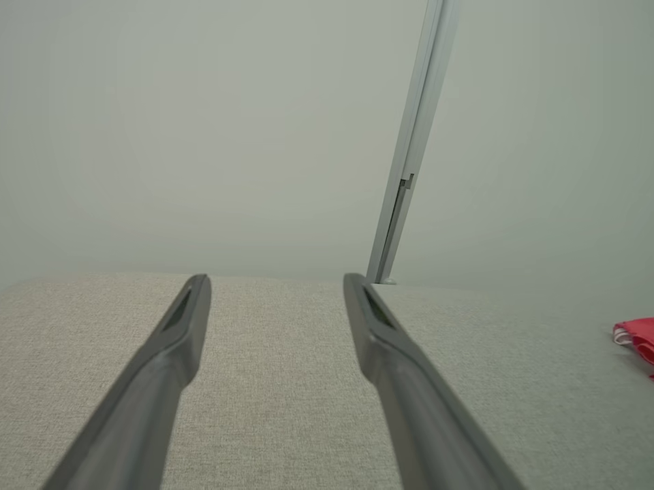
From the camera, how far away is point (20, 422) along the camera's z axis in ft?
0.66

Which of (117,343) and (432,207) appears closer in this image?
(117,343)

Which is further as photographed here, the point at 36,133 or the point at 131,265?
the point at 131,265

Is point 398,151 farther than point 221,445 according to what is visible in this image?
Yes

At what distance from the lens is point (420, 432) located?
6.1 centimetres

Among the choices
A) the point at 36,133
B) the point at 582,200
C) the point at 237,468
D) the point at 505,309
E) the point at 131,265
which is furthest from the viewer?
the point at 582,200

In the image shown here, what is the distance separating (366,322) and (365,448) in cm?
19.8

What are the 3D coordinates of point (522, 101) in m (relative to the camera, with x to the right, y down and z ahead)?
(0.411, -0.305, 0.761)

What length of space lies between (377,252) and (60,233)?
701mm

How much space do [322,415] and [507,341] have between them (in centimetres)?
25.9

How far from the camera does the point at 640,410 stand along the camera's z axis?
13.02 inches

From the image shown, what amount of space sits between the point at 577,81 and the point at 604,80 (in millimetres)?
67

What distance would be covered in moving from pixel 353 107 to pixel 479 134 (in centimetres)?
29.3

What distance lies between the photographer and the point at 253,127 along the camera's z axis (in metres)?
0.65

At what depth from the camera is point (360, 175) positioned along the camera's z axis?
73.9cm

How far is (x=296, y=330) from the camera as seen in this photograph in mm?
356

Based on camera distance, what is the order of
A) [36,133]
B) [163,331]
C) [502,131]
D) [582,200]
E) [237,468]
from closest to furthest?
[163,331] < [237,468] < [36,133] < [502,131] < [582,200]

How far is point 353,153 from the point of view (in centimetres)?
71.9

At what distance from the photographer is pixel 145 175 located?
2.070ft

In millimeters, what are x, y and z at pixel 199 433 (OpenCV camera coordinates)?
(-89, 134, 220)

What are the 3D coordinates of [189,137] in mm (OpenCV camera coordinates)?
(-266, -209, 628)

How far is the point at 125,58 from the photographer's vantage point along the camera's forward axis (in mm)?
556

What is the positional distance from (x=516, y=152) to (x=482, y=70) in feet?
0.65
